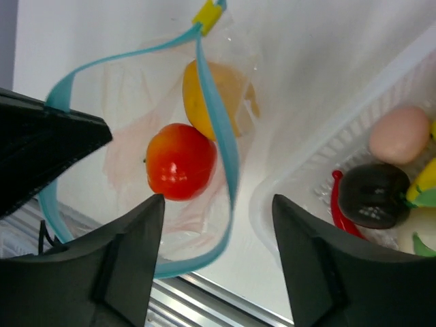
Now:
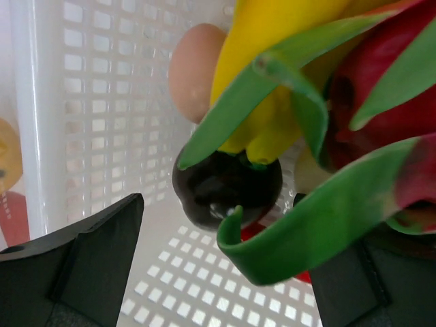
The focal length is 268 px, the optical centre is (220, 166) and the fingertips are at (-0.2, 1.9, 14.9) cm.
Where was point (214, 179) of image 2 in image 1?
[383, 196]
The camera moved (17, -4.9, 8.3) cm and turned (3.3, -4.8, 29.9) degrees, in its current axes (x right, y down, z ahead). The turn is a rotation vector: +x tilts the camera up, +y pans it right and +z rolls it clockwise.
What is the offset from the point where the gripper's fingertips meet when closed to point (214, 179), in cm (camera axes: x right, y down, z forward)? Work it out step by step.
In image 1: (383, 196)
Lens distortion: small
Without the rotation = (383, 196) rotated by (-3.3, 4.8, -29.9) degrees = (411, 117)
Disparity in x = 411 - 214 = 197 px
Pixels from centre = 411 - 220 = 191 px
Depth = (focal length × move right - pixels from centre × move ahead) / disparity = (268 × 17 - 191 × 8.3) / 197 = (4556 - 1585.3) / 197 = 2970.7 / 197 = 15.1 cm
Right of the camera = (x - centre x) × depth / focal length = (214 - 220) × 15.1 / 268 = -0.3 cm
Down from the camera = (y - centre y) × depth / focal length = (179 - 166) × 15.1 / 268 = 0.7 cm
Offset = (right, down, depth) - fingertips = (-0.3, 0.7, 15.1) - (-0.2, 1.9, 14.9) = (-0.1, -1.2, 0.2) cm
Would closing now pinch that exact spot? maybe
